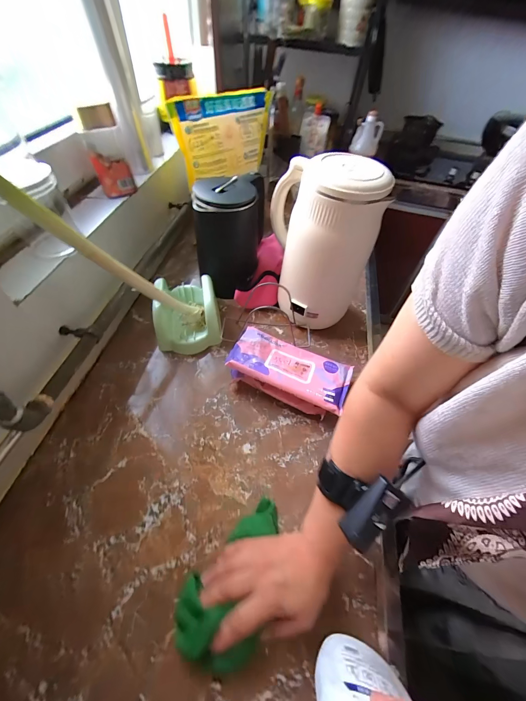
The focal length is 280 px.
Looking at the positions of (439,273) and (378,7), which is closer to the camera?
(439,273)

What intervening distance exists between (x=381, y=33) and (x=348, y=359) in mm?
1128

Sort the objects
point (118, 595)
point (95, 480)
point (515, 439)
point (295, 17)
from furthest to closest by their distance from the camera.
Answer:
point (295, 17), point (95, 480), point (118, 595), point (515, 439)

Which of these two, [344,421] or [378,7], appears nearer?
[344,421]

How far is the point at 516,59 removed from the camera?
1076mm

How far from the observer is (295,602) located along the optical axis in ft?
0.988

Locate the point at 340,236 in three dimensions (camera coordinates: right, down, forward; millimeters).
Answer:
(121, -178, 436)

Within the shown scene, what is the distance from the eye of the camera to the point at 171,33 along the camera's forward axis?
82.6 centimetres

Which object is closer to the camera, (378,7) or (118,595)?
(118,595)

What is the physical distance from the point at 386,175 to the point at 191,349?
0.429m

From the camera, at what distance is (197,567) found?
357 mm

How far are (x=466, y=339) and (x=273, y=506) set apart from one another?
0.333m

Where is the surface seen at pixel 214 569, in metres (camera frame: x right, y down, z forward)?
(-0.059, 0.269, 0.343)

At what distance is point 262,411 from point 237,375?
0.253ft

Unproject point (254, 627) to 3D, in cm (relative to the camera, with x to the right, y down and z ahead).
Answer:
(-0.9, 29.1, 29.3)

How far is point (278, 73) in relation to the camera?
842mm

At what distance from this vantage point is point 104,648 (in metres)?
0.312

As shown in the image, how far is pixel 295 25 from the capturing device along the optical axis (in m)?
0.849

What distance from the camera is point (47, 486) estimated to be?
1.307ft

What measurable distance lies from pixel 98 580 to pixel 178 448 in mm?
177

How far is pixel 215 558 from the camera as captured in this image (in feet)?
1.195

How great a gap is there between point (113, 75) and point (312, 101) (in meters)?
0.871

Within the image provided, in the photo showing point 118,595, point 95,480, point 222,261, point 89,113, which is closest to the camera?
point 118,595
